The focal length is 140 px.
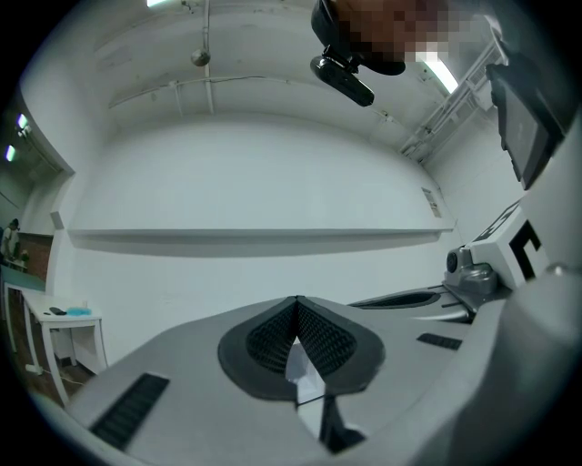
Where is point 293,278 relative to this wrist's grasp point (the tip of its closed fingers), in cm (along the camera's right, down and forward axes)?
(-0.2, 25.5, 76.8)

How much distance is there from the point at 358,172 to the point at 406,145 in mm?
1548

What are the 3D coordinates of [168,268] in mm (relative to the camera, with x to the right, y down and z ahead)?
(-816, 248, 707)

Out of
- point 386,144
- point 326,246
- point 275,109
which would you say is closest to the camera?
point 326,246

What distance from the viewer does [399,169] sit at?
1544 mm

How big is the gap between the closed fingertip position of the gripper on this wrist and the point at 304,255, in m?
0.85

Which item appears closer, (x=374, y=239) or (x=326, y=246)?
(x=326, y=246)

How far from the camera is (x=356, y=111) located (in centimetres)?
132.7

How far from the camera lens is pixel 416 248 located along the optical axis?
1246mm

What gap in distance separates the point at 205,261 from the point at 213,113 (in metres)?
1.63

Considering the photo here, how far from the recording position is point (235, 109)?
1225 millimetres

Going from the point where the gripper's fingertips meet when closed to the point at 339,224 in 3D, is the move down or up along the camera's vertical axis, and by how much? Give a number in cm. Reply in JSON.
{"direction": "up", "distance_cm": 10.4}

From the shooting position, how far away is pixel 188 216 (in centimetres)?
73.1

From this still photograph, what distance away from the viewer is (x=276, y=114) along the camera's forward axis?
1354 mm

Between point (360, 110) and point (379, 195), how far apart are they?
3.948 ft

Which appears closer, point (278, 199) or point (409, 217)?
point (278, 199)

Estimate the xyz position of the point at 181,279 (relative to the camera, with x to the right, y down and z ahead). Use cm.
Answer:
(-70.8, 31.0, 70.9)

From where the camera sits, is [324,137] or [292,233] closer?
[292,233]

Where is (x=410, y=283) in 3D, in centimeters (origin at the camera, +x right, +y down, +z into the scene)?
(117.3, 51.8, 106.5)

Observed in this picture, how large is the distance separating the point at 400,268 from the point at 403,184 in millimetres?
1078

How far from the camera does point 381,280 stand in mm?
1007

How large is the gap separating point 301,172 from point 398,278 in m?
1.30

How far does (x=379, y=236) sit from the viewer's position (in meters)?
1.17

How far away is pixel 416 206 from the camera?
4.360 feet

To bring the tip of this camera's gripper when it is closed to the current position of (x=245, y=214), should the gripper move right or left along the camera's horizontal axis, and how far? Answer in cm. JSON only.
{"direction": "left", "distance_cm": 29.5}

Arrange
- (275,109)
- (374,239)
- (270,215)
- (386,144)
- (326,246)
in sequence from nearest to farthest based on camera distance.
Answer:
(270,215)
(326,246)
(374,239)
(275,109)
(386,144)

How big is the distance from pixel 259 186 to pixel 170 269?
2.739 feet
